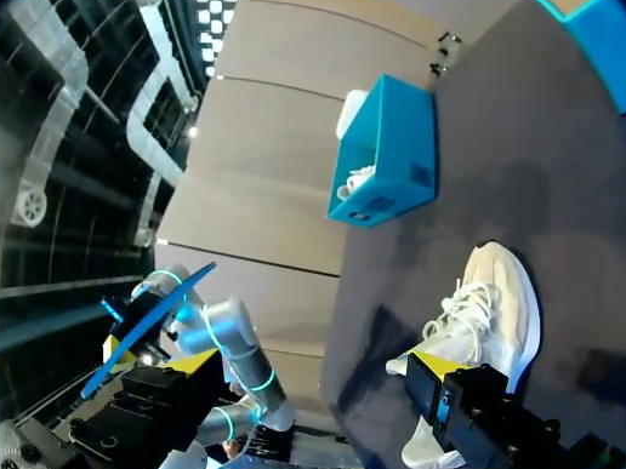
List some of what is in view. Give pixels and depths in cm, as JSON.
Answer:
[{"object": "teal box", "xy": [386, 155], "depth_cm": 46.5}, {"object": "shoe", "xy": [483, 318], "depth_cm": 20.8}]

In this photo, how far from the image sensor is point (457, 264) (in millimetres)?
371

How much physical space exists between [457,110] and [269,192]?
1.620m

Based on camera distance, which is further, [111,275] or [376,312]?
[111,275]

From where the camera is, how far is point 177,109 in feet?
17.189

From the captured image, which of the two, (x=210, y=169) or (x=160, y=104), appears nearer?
(x=210, y=169)

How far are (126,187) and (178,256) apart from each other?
15.649 ft

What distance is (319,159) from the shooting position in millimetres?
1946

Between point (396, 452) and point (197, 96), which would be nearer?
point (396, 452)

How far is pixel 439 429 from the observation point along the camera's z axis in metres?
0.063

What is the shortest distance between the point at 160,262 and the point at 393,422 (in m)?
1.766

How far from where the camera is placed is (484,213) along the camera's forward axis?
330 millimetres

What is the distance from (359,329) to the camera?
2.298 feet

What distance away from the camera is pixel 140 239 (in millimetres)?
5386

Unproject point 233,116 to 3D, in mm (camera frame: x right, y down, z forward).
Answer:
(-619, -940, 1799)

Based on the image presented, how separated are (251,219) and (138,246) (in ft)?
17.757

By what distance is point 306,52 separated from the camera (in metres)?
1.695

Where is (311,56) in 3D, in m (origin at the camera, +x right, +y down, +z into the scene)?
(-0.018, -1.461, 1.714)
